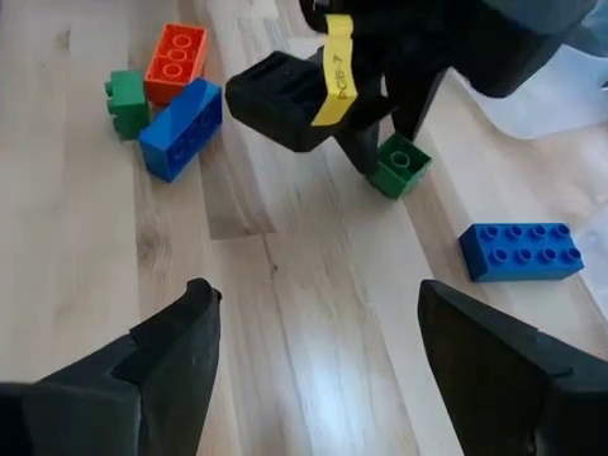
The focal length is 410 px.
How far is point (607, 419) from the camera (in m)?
0.051
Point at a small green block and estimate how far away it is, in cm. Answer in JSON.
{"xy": [128, 108], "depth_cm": 26.3}
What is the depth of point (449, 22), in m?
0.174
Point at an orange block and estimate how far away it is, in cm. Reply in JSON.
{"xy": [179, 56], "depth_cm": 30.2}
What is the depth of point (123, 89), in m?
0.265
